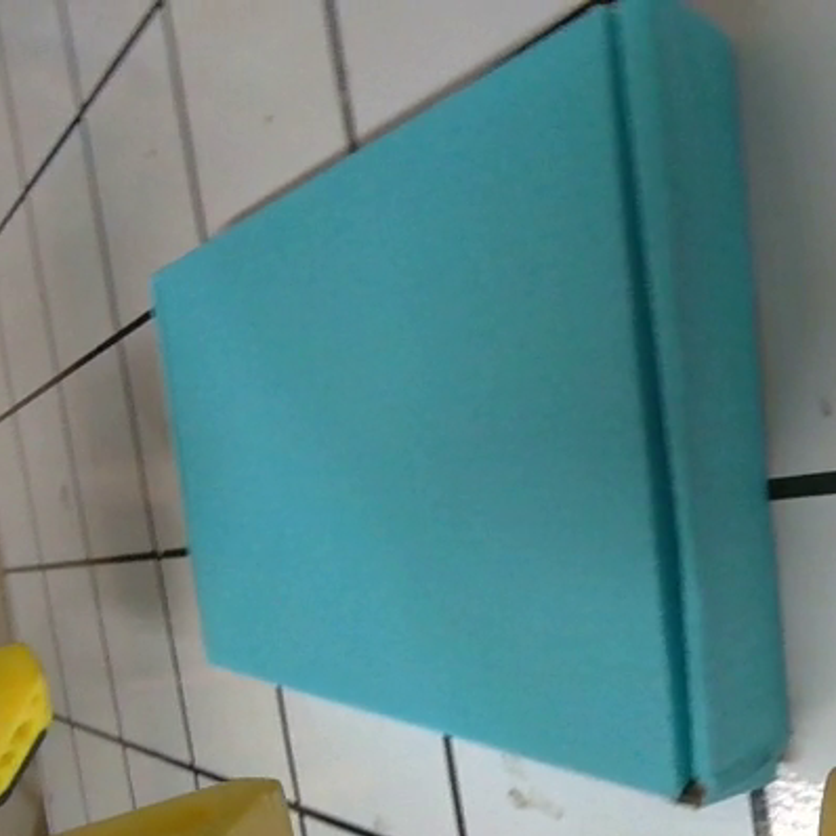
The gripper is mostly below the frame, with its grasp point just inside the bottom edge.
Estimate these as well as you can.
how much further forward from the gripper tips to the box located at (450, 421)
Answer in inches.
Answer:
3.6 inches.
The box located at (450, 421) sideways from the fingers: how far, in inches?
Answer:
Left 0.8 inches.
